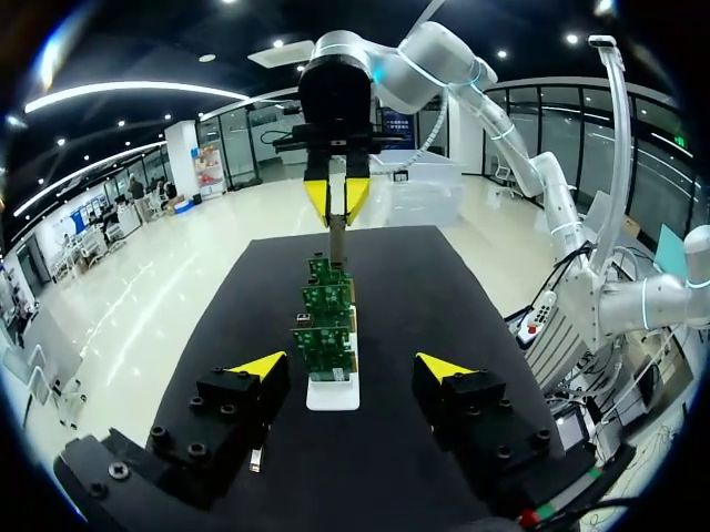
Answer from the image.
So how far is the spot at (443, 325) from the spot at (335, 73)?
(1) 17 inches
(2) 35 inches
(1) 17 inches
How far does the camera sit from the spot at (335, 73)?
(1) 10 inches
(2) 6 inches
(2) 6 inches
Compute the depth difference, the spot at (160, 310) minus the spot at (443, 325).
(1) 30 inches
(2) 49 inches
(2) 49 inches
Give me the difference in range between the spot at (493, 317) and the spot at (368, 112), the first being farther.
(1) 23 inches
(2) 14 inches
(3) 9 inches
(3) 9 inches
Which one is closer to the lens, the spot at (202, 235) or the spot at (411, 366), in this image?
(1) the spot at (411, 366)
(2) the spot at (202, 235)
(1) the spot at (411, 366)
